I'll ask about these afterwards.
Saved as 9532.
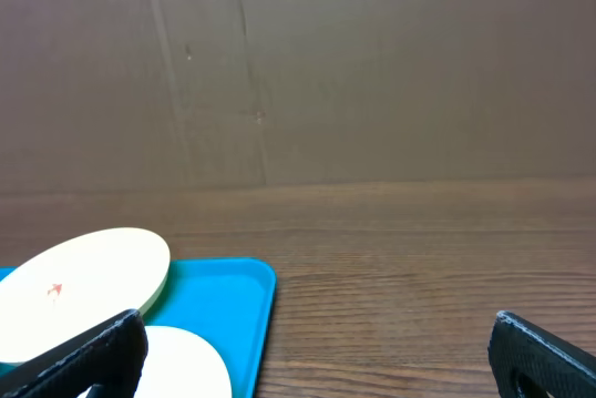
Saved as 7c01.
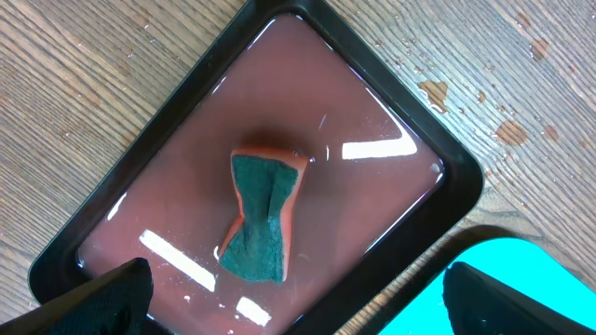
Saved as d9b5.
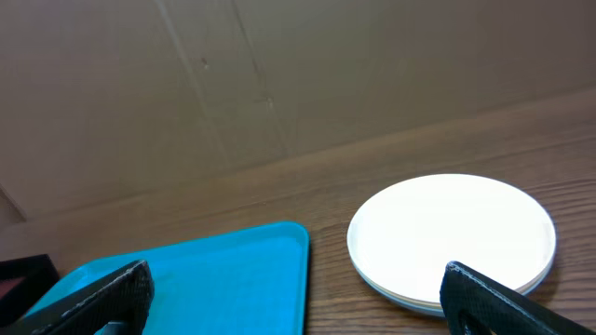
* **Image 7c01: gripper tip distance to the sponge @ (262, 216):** 11.4 cm
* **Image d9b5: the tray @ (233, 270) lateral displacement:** left 8.1 cm
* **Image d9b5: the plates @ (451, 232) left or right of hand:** right
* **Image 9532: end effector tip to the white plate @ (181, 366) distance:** 25.1 cm
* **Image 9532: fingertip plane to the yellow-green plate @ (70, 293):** 24.0 cm
